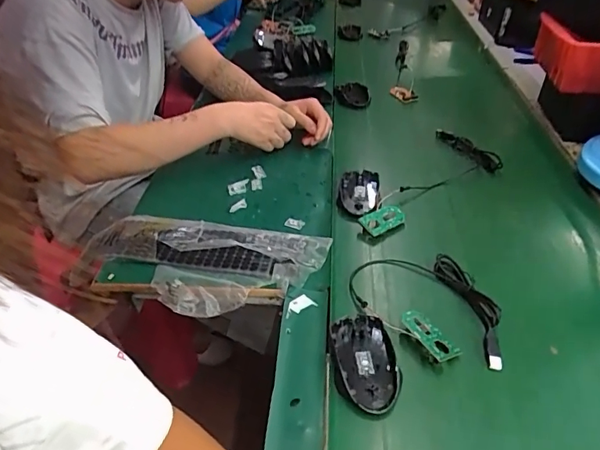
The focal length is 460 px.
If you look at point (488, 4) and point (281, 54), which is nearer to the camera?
point (281, 54)

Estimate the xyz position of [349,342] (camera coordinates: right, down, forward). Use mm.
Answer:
(54, 129, 512)

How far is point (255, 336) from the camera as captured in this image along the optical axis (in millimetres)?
668

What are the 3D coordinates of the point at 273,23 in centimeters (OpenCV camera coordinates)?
(-8.0, -60.6, 139.7)

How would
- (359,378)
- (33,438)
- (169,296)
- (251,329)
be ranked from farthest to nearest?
1. (251,329)
2. (169,296)
3. (359,378)
4. (33,438)

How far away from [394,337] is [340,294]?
0.083 metres

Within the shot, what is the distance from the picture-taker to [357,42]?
132.8 cm

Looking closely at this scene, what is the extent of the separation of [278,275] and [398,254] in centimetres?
16.9

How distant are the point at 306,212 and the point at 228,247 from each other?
0.135 m

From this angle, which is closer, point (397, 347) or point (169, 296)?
point (397, 347)

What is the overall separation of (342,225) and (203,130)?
31.3cm

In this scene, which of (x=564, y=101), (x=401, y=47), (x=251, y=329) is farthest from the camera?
(x=401, y=47)

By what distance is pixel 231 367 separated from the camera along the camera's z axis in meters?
1.341

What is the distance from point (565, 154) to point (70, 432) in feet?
2.836

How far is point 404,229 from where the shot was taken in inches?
26.64

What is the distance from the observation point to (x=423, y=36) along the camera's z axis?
1.542m

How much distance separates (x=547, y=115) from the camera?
90.2cm

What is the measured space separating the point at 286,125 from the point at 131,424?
589 millimetres

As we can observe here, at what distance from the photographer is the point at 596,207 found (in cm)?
70.2

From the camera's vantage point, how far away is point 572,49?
77.4 centimetres

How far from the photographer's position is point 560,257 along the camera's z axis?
2.134ft

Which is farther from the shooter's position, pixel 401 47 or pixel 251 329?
pixel 401 47

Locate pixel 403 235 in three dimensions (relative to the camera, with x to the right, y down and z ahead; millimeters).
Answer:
(150, 15, 675)
